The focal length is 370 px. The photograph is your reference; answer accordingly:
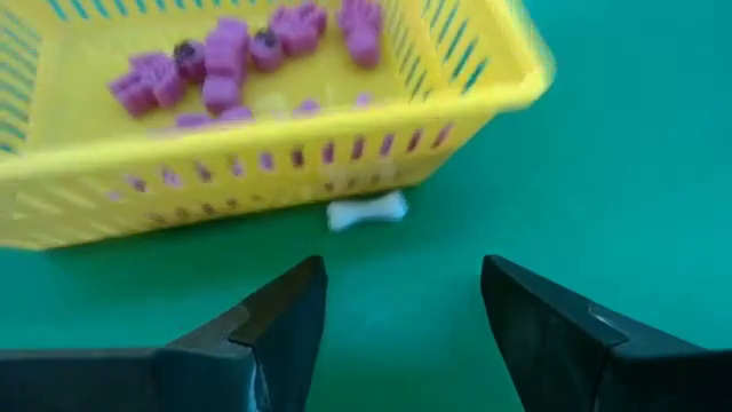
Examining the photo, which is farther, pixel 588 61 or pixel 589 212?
pixel 588 61

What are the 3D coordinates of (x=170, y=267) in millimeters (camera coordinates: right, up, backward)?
(-64, -18, -119)

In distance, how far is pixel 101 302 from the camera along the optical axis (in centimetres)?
11.3

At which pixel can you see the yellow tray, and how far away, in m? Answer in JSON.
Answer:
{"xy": [480, 96], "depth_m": 0.083}

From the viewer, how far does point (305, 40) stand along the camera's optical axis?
150 mm

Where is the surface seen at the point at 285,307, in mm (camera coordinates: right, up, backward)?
(-17, -19, -74)

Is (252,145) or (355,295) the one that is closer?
(252,145)

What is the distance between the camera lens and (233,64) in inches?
5.27

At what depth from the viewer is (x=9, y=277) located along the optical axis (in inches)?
4.47

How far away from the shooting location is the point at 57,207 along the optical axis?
9.0 cm

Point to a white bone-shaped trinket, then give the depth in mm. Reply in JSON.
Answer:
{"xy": [366, 212], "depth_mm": 129}

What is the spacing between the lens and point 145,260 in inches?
4.69

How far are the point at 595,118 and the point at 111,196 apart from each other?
0.178 m

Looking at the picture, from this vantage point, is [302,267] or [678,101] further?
[678,101]

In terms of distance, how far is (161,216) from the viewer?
0.369 feet

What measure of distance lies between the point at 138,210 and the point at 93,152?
3.6 cm

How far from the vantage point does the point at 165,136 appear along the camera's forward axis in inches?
2.91

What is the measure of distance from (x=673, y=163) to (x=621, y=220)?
0.040 metres

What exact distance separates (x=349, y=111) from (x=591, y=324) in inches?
2.44
